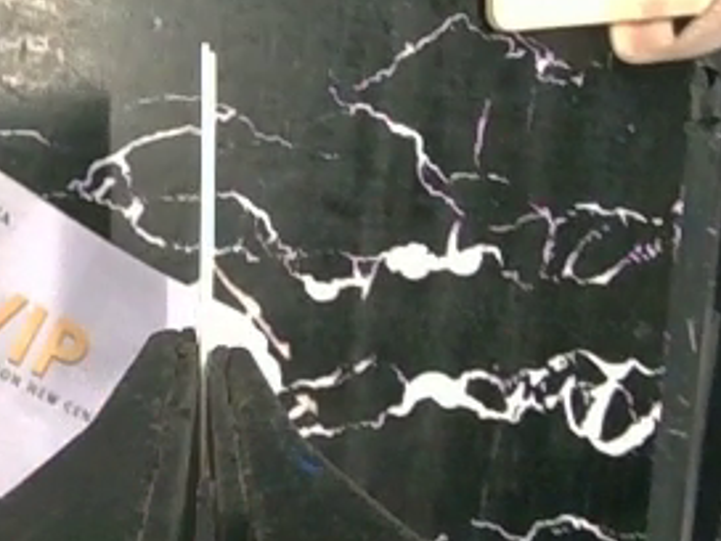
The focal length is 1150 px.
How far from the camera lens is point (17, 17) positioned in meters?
0.23

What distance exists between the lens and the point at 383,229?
0.28m

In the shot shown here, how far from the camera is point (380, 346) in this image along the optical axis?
0.934ft

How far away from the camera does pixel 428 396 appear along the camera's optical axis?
0.29 m

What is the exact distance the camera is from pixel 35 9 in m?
0.23

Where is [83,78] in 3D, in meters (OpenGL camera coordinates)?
(-0.059, 0.041, -0.236)

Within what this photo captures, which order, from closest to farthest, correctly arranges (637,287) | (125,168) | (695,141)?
1. (125,168)
2. (637,287)
3. (695,141)

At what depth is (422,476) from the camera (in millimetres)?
295

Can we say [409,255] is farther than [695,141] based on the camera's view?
No

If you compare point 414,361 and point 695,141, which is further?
point 695,141

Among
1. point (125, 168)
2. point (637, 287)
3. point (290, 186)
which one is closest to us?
point (125, 168)

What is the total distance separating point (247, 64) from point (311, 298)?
5.7cm

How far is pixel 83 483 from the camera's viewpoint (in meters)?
0.09

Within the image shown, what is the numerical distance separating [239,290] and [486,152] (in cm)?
7.6

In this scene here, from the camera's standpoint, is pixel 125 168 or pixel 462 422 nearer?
pixel 125 168

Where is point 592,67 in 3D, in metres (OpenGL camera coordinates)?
(0.061, 0.054, -0.312)

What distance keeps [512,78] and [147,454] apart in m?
0.22

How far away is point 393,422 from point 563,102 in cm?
9.5

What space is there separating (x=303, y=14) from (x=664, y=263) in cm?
13.3

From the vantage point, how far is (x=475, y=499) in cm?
30.6

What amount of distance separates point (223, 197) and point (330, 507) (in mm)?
173

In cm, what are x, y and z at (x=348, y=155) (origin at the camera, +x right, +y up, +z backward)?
(-0.3, 2.8, -27.4)

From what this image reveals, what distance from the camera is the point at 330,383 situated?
0.28 meters
